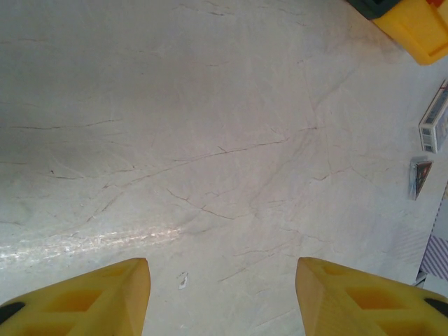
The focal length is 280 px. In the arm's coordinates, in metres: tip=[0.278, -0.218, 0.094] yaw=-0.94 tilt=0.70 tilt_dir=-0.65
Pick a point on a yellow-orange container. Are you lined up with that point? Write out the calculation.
Yellow-orange container: at (416, 24)
Spot straight below the gripper: (133, 205)
Error right in the picture ≈ 0.214 m
Error up in the picture ≈ 0.110 m
Picture right, in the arm's axes = (cos(yaw), sin(yaw)) = (cos(-0.94), sin(-0.94)) = (0.590, -0.808)
Picture up, in the arm's axes = (-sin(yaw), cos(yaw)) = (0.808, 0.590)
Move = error right × picture right + error up × picture up = 0.214 × (0.590, -0.808) + 0.110 × (0.808, 0.590) = (0.215, -0.108) m
Target = tip + move = (0.278, -0.218) + (0.215, -0.108) = (0.493, -0.326) m
Length of the move = √(0.215² + (-0.108)²) = 0.241 m
Lined up (within 0.02 m)? 0.241 ≥ 0.02, so no
